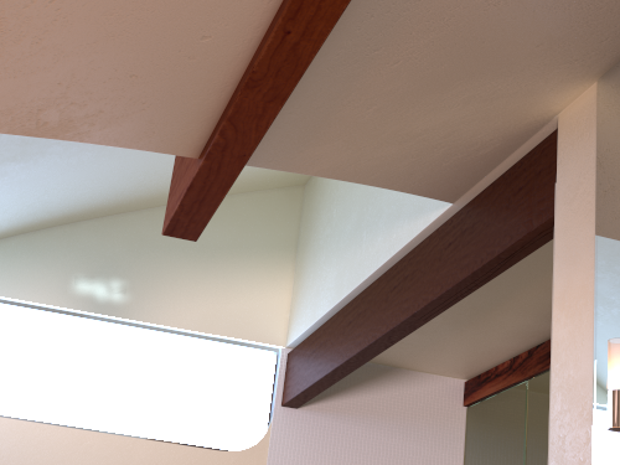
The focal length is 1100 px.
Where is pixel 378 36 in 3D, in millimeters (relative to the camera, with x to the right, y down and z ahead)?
(147, -419, 2419)

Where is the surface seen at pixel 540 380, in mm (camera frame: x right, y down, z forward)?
(1088, 699, 5189)

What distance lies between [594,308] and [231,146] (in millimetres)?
994

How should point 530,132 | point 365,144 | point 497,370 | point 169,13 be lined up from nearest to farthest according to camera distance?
point 169,13 < point 365,144 < point 530,132 < point 497,370

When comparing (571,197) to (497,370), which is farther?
(497,370)

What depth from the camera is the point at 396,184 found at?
350 cm

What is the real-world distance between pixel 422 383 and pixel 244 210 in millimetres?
1339

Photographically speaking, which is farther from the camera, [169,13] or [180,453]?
[180,453]

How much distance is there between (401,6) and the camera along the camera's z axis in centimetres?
232

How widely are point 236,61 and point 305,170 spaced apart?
835 millimetres

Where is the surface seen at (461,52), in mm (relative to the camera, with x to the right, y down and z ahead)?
(358, -421, 2652)

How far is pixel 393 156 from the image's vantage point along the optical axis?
3.24m

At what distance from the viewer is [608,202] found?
2.85 meters

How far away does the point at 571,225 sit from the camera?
304 centimetres

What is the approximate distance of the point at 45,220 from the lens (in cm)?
545

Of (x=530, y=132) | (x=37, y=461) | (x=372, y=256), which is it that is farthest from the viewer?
(x=37, y=461)

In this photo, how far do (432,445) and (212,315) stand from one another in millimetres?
1348

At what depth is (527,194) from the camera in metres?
3.39

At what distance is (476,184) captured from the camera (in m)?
3.77

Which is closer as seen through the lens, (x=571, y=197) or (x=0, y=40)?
(x=0, y=40)

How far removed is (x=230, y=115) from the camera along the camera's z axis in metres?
2.46

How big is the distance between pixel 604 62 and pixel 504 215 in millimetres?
671

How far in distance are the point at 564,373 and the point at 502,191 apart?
875 mm
